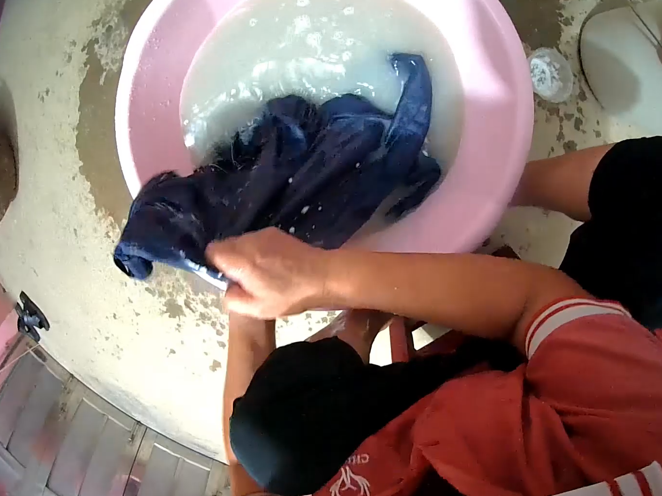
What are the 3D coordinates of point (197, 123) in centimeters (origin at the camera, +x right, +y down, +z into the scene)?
(-23.3, -21.5, 44.4)

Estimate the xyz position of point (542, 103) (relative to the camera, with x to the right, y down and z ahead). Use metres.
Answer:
(0.414, -0.307, 0.436)

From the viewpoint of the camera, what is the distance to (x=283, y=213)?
363mm

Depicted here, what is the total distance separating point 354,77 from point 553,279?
388mm

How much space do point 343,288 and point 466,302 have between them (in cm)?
11.1

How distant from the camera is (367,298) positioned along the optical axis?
0.262 meters

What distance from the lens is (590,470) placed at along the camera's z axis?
0.218ft

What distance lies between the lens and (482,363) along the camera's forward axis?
304 mm

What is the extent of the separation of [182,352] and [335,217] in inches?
30.79

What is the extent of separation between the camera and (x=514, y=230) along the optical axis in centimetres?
58.7

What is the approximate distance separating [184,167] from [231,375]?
1.134ft

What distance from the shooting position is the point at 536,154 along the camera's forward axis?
1.605ft

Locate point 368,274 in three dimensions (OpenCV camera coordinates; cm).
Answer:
(3.4, 2.4, 26.7)

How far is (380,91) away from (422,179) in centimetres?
16.1

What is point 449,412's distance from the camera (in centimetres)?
17.9

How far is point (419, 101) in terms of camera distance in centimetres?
38.9

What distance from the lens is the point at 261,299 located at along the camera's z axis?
10.51 inches
